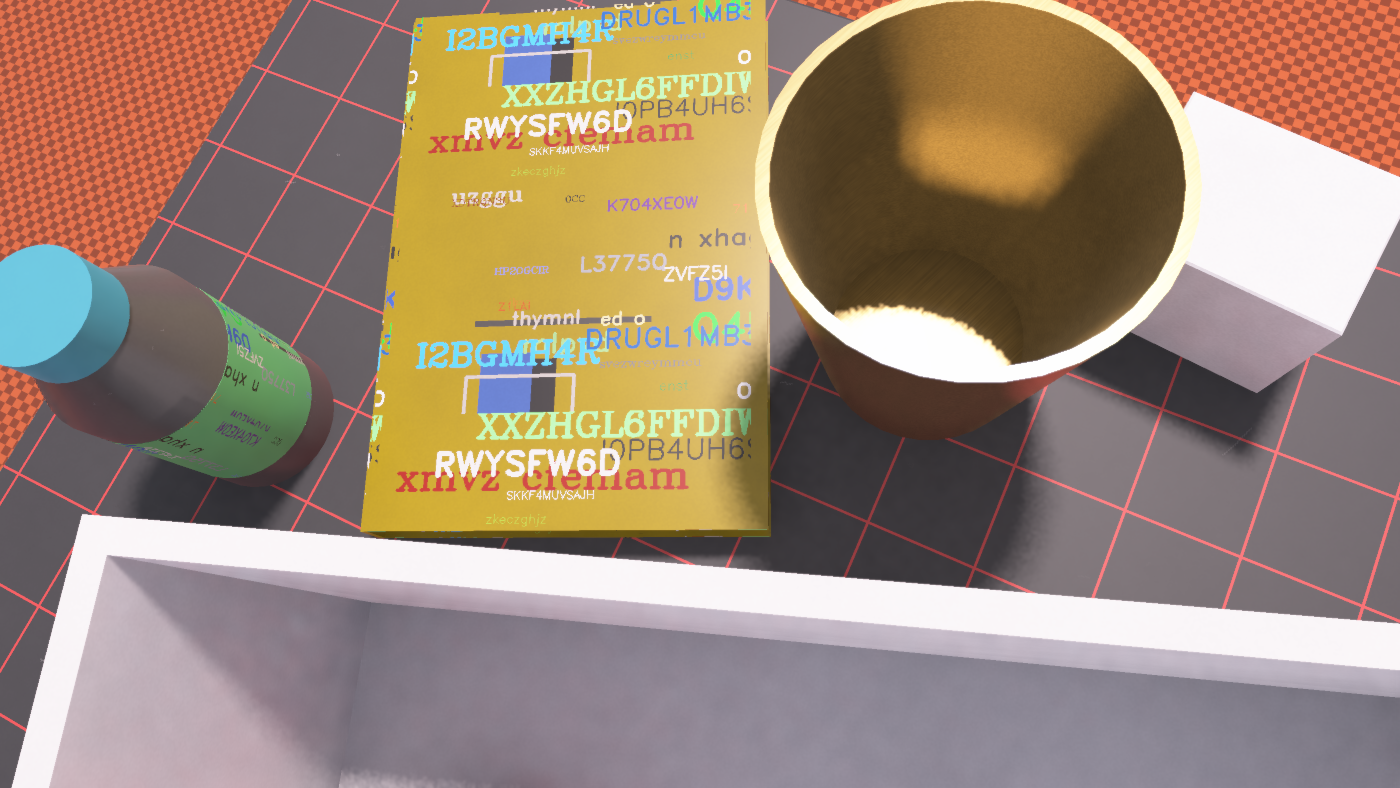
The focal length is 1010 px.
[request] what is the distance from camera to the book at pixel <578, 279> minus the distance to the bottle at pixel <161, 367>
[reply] 6.2 cm
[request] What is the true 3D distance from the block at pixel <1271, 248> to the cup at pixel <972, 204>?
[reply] 7.6 cm
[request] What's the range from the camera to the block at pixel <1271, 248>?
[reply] 25.1 cm
